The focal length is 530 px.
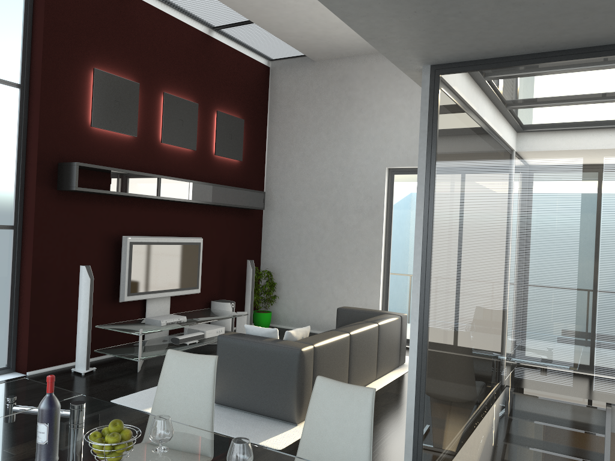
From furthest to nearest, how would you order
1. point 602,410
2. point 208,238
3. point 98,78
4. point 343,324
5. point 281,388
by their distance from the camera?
point 208,238
point 343,324
point 98,78
point 281,388
point 602,410

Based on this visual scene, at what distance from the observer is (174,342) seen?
6699mm

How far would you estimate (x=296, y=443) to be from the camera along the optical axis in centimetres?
415

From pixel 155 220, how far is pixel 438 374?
4.95 meters

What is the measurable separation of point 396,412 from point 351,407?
9.23 ft

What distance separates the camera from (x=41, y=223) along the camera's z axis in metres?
5.69

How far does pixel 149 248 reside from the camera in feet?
22.3

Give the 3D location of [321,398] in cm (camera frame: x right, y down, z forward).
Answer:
(6, 79, 249)

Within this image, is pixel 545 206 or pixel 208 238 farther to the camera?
pixel 208 238

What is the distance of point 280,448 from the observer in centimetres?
403

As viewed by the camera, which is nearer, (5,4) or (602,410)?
(602,410)

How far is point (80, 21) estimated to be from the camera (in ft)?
19.7

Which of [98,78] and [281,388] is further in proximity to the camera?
[98,78]

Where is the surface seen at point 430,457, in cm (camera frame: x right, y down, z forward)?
(73, 136, 318)

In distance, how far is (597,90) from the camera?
2798 mm

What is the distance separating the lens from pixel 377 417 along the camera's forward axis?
4828 millimetres

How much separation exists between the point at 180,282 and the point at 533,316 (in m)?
5.31

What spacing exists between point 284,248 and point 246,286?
42.5 inches

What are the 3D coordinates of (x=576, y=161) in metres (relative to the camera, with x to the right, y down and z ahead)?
(1.43, -0.37, 2.84)

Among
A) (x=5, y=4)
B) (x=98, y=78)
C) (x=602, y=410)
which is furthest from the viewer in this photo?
(x=98, y=78)

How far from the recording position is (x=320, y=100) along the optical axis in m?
8.81

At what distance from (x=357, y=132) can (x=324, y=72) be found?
4.02 feet

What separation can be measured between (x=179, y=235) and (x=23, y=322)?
241cm
